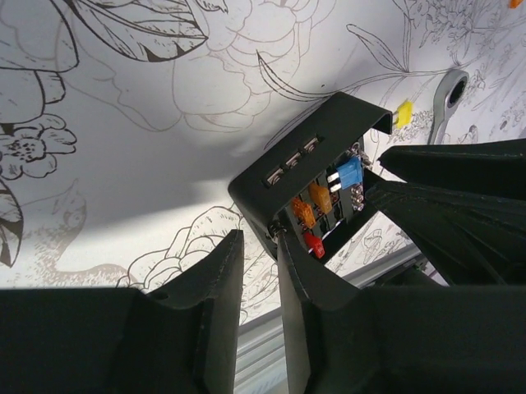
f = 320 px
For alignment with the small blue fuse seen at column 349, row 172, the direction of travel is right.
The separation between the fingertips and the yellow fuse seen at column 320, row 194 measures 4.3 cm.
From the end effector fingertips to the silver wrench it is 21.2 cm.
Measured from the fingertips, the fuse box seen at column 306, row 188 is 3.4 cm away.
